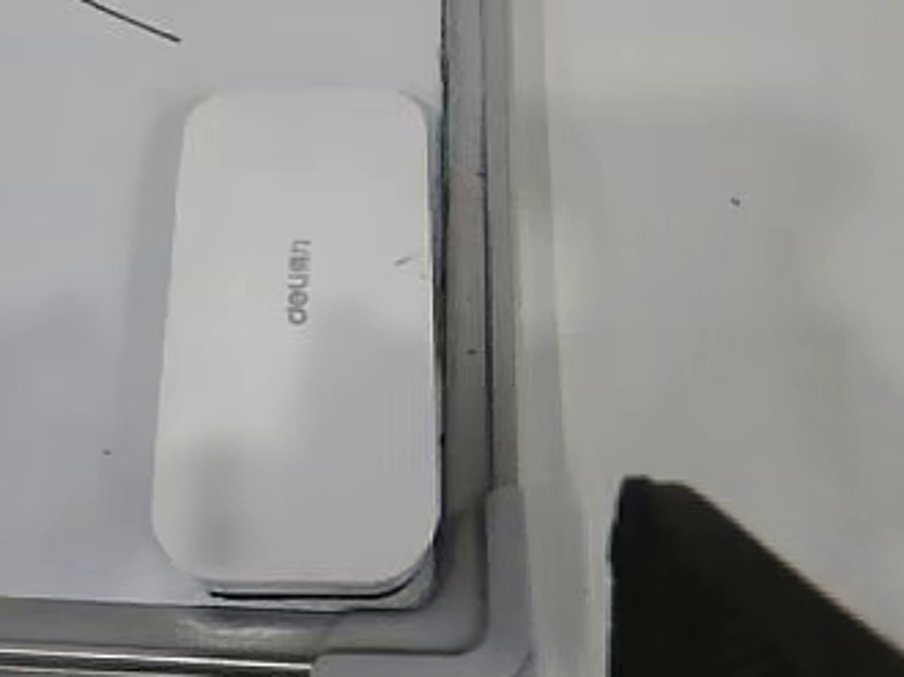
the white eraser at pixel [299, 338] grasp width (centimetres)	6
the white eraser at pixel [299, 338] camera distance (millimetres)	288
